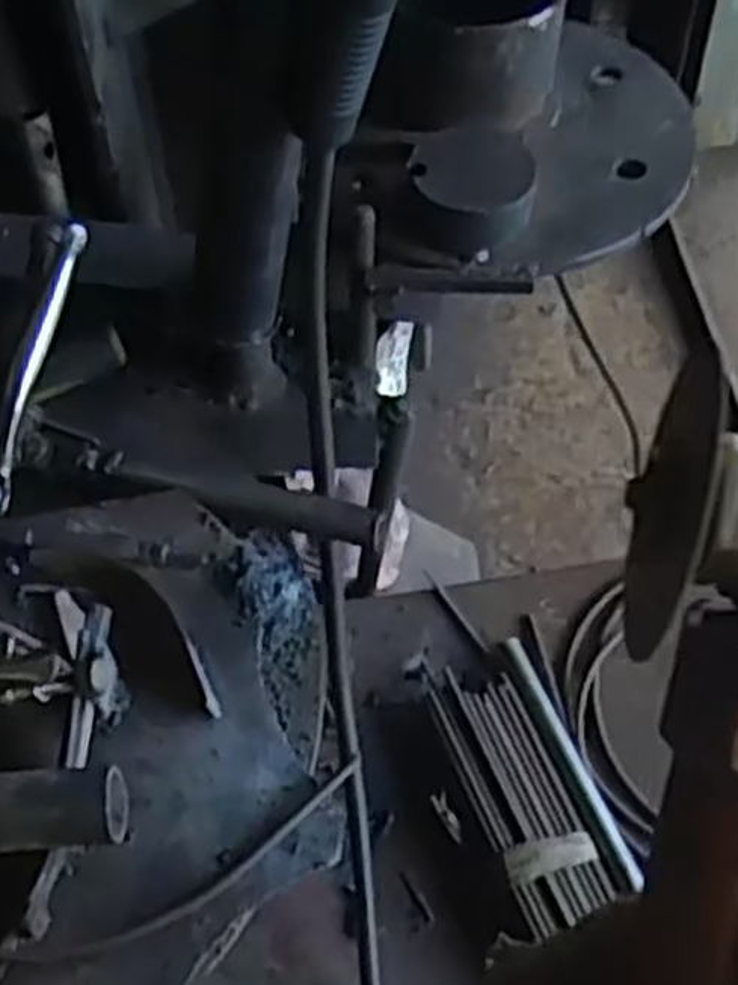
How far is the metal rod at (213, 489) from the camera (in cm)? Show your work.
Edges: (45, 449), (378, 531)
Physical span: about 19.0 cm
Span in the image = sqrt((378 - 45)^2 + (531 - 449)^2) = 343 px
Focal length: about 1130 px
Distance = focal length * physical span / span in the image = 1130 * 19.0 / 343 = 62.6 cm
